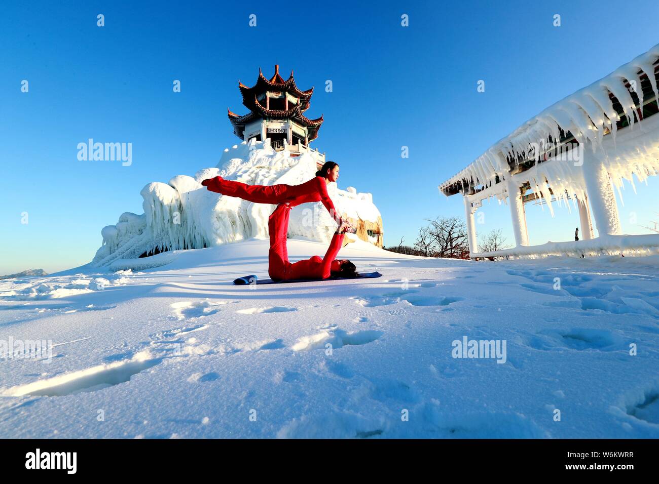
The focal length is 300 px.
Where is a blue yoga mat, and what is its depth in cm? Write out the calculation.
Pixel: (270, 281)
Opposite edges: (233, 281), (381, 276)
Size in the image = √((381 - 233)² + (281 - 276)²) = 148 px
True size ≈ 174.6 cm
Depth = focal length · true size / size in the image = 300 · 174.6 / 148 = 353.9 cm
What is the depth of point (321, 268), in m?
3.552
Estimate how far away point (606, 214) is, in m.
5.016
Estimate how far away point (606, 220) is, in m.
5.005
